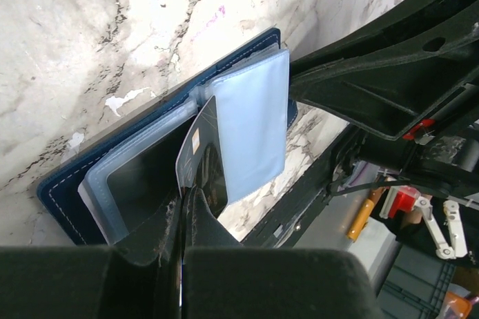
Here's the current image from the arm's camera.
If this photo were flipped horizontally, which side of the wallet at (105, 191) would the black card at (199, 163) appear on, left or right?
left
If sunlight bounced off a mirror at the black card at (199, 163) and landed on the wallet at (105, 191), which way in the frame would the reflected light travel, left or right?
left
